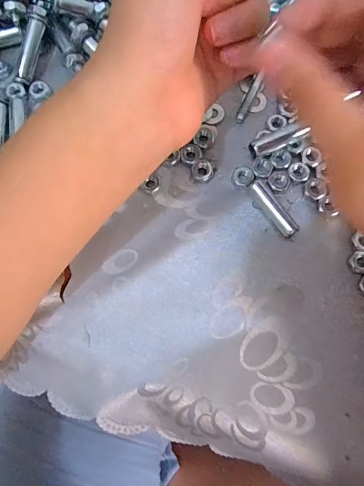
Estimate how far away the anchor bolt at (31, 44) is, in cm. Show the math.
Edge pixels: (40, 4), (24, 84)
True size ≈ 5.5 cm
Size in pixels = √((40 − 24)² + (84 − 4)²) = 82 px
Focal length ≈ 360 px
Distance from the camera = focal length × true size / size in pixels = 360 × 5.5 / 82 = 24.1 cm
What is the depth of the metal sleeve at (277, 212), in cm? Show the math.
Edge pixels: (251, 183), (293, 236)
True size ≈ 4.1 cm
Size in pixels = √((293 − 251)² + (236 − 183)²) = 68 px
Distance from the camera = focal length × true size / size in pixels = 360 × 4.1 / 68 = 21.7 cm
